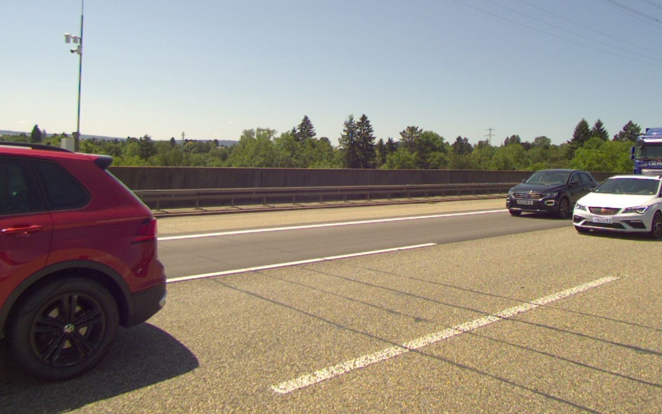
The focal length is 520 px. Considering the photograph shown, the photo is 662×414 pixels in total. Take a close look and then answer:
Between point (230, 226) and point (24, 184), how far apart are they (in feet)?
30.9

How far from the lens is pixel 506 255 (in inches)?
363

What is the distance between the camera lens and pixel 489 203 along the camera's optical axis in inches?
889

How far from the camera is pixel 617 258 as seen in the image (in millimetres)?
9044

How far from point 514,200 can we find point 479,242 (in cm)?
689

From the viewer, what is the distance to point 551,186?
1674 cm

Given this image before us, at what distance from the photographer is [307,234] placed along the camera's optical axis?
11.6 metres

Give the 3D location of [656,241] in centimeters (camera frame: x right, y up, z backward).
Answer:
(695, -70, -1142)

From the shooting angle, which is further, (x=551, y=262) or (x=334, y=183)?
(x=334, y=183)

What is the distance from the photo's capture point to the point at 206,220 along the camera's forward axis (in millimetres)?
14487

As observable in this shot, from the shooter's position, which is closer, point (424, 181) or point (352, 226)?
point (352, 226)

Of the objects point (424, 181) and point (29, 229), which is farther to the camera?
point (424, 181)

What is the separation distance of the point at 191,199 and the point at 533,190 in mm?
11208

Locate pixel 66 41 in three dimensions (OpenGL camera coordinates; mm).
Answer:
(-7582, 4561, -14403)

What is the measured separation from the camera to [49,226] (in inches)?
139

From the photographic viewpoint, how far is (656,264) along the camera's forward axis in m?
8.59

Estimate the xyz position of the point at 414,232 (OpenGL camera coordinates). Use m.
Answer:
(1.93, -0.56, -12.26)

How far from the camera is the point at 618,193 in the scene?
12588 mm

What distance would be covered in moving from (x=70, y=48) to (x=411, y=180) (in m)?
16.1

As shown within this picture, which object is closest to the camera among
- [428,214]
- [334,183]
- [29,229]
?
[29,229]

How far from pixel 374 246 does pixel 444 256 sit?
1.40m

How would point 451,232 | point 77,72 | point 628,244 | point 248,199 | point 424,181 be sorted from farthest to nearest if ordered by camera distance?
point 424,181 → point 248,199 → point 77,72 → point 451,232 → point 628,244

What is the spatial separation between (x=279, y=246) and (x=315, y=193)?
392 inches
